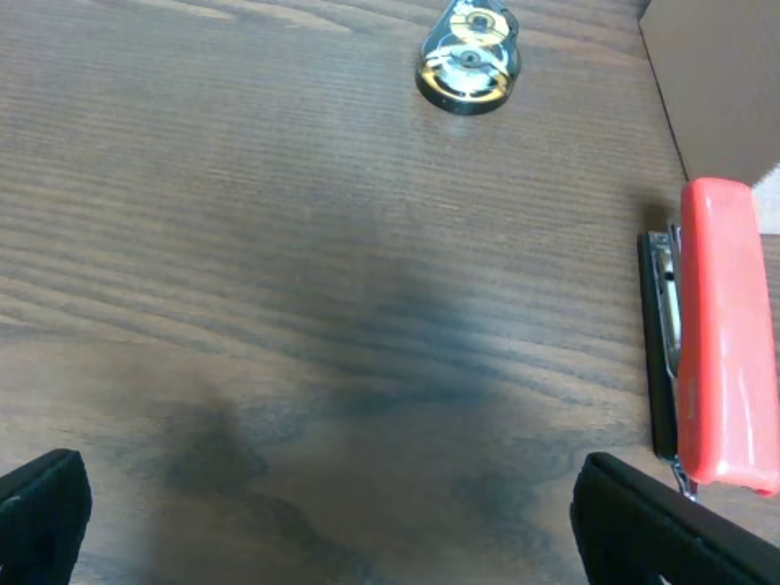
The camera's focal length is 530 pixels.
Prompt: How far left or right should I steer the arm to line up with the red stapler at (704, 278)?
[A] 11.9 centimetres to the left
[B] 11.9 centimetres to the right
Response: [B]

Prompt: wrist cam: the red stapler above or below the jaws' center line, how far
I need it in centimeters.
Response: 0.4 centimetres up

Prompt: Tool tip moves 10 centimetres along its heading. Still short of the red stapler afterwards?
[A] No
[B] Yes
Response: [A]

